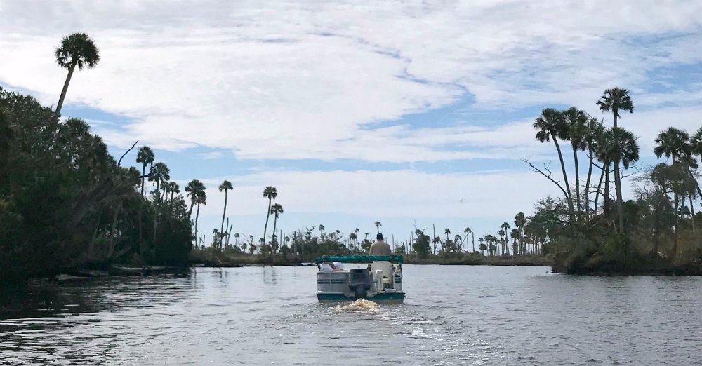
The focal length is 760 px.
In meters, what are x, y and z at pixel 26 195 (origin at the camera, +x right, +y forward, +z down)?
(-20.53, 47.81, 0.78)

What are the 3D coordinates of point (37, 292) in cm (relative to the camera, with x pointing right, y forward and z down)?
(-1841, 4441, 645)

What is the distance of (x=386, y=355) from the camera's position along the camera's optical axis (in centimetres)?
1711

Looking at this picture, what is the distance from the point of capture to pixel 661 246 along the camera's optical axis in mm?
70125

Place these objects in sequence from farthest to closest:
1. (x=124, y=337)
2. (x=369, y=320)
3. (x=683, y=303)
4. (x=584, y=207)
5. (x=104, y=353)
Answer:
(x=584, y=207), (x=683, y=303), (x=369, y=320), (x=124, y=337), (x=104, y=353)

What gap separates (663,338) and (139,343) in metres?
14.1

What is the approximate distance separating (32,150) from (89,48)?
9.26 metres

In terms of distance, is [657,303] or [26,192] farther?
[26,192]

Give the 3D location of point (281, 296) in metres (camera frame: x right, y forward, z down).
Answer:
(-3.67, 40.09, 6.05)

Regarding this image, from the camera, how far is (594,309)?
30719mm

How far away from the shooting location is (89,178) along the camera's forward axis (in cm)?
6975

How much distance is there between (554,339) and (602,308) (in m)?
12.0

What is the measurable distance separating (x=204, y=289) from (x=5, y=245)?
12.2 meters

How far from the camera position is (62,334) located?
69.9 ft

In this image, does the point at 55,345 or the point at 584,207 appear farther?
the point at 584,207

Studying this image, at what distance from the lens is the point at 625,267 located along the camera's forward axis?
70438 mm

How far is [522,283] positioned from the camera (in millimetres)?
59031

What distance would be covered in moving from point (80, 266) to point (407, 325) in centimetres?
5089

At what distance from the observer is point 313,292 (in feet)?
145

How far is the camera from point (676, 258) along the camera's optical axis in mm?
67875

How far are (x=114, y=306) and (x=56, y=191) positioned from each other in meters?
19.9

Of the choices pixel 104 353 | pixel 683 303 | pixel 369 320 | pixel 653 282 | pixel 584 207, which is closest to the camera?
pixel 104 353

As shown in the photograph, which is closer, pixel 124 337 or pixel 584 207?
pixel 124 337
